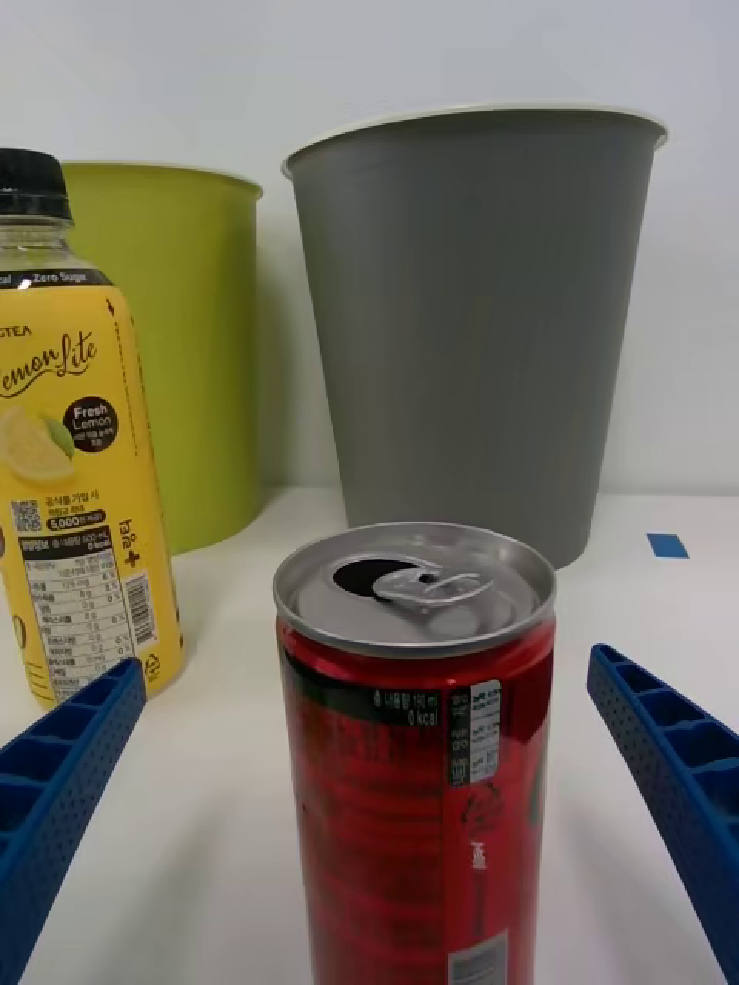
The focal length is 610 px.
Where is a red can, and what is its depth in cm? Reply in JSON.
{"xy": [414, 741], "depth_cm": 9.4}
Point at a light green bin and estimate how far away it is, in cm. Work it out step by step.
Position in the image: (177, 339)
Endpoints: (161, 167), (178, 553)
Size in pixels = √((178 − 161)² + (553 − 167)²) = 386 px
Actual size ≈ 22.7 cm
Depth = focal length × actual size ÷ size in pixels = 610 × 22.7 ÷ 386 = 35.9 cm
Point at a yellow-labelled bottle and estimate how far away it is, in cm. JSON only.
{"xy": [77, 462], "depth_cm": 21.2}
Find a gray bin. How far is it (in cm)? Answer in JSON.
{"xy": [468, 323], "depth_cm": 28.6}
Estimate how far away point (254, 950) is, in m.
0.151
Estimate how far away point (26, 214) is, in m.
0.201
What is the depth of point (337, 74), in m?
0.425
